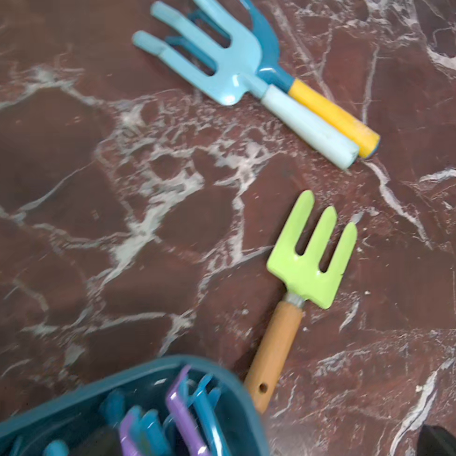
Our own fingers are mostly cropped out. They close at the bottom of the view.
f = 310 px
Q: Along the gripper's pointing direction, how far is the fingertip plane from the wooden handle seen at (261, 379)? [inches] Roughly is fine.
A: I'd say 4 in.
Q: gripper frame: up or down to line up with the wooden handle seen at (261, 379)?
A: You'd move down.
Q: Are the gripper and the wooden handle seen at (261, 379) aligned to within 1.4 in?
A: no
